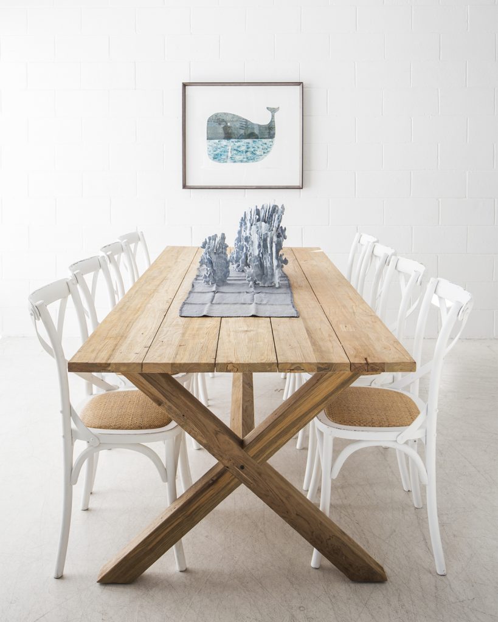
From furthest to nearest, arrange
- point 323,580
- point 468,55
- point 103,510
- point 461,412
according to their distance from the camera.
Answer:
point 468,55 → point 461,412 → point 103,510 → point 323,580

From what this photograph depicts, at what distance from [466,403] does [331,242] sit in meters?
1.70

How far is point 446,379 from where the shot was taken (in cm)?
395

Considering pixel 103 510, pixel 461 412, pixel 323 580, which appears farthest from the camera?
pixel 461 412

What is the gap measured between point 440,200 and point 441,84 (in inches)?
32.1

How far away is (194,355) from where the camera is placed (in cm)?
173

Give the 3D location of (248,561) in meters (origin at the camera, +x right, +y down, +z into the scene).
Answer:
(0.00, 0.81, 2.10)

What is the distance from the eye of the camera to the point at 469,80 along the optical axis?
462 cm

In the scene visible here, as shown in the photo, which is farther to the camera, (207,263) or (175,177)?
(175,177)

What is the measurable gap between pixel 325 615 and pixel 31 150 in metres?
3.94

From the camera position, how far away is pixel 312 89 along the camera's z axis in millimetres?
4641

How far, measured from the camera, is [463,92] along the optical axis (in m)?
4.63

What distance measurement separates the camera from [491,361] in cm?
434

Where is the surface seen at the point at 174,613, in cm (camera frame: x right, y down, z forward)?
(-21, 85, 184)

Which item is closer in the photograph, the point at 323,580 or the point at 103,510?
the point at 323,580

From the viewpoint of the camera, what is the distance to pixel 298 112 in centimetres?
464

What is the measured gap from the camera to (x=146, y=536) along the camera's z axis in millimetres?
1933

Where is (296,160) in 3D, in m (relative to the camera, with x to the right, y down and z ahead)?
(0.34, -1.08, 4.70)

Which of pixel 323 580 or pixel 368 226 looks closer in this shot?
pixel 323 580

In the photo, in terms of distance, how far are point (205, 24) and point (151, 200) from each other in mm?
1283

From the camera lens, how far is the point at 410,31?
15.0 feet

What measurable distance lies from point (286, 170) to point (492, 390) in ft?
6.80

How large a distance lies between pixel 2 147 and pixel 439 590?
4140 millimetres
